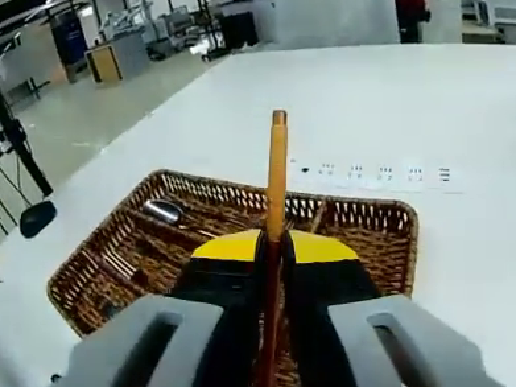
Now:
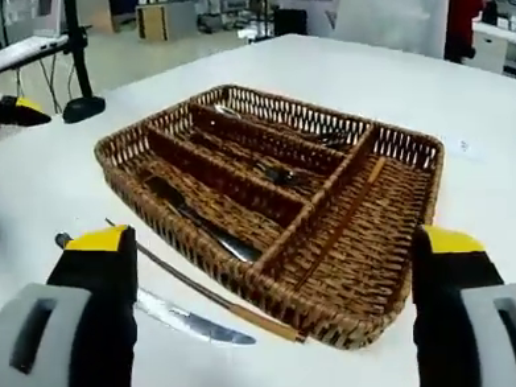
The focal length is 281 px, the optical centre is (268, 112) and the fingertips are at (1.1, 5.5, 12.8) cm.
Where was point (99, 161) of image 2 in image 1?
[56, 303]
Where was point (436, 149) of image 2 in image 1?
[407, 213]
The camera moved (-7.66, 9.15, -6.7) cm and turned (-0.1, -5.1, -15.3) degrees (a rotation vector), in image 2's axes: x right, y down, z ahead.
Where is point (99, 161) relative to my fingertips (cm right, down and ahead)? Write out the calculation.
Match in image 1: (56, 303)
Lens distortion: too large to triangulate
Depth ~ 28.3 cm
Right of the camera ~ -19.9 cm
Down from the camera ~ 5.8 cm
From the fingertips = (right, down, depth) - fingertips = (-19.9, 5.8, 28.3) - (1.1, 5.5, 12.8) = (-21.0, 0.3, 15.5) cm
Between the fingers? no
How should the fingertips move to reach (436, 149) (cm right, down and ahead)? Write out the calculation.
Match in image 1: (407, 213)
Lens distortion: too large to triangulate
Depth ~ 29.1 cm
Right of the camera ~ 20.1 cm
Down from the camera ~ 4.5 cm
From the fingertips = (right, down, depth) - fingertips = (20.1, 4.5, 29.1) - (1.1, 5.5, 12.8) = (19.0, -1.0, 16.3) cm
Between the fingers? no
